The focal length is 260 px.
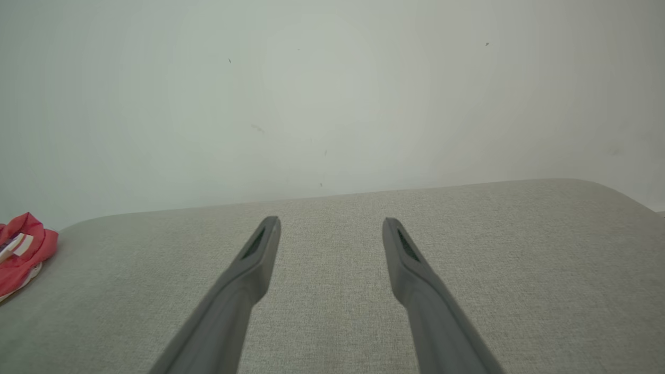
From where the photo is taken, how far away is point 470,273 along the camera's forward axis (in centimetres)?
25.4

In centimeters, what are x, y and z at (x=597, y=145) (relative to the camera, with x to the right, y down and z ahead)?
(64.9, -10.2, 61.3)

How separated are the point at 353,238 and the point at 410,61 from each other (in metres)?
0.44

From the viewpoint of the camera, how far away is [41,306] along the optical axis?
292 mm

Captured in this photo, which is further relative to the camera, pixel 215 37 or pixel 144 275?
pixel 215 37

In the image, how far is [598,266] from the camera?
0.801 ft

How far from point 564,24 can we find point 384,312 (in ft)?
2.22

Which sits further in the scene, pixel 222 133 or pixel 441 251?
pixel 222 133

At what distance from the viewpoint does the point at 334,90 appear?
1.992 ft

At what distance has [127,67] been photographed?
620mm

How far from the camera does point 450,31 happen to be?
534 mm

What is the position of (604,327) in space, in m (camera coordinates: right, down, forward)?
(0.214, 0.111, 0.193)

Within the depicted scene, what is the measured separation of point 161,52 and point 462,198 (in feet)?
2.34

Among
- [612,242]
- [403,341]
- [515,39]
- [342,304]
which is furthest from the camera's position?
[515,39]

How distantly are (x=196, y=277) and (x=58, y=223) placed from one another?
1.00m

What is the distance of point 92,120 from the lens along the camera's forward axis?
0.69 metres

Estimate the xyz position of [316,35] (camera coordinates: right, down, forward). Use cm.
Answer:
(-3.6, -32.7, 55.9)

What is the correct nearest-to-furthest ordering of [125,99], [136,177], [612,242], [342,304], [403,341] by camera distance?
1. [403,341]
2. [342,304]
3. [612,242]
4. [125,99]
5. [136,177]

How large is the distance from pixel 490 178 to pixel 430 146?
0.616 feet

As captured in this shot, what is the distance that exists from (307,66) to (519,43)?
0.45m

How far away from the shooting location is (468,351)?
0.06m

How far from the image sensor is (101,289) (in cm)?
30.2

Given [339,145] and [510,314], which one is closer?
[510,314]
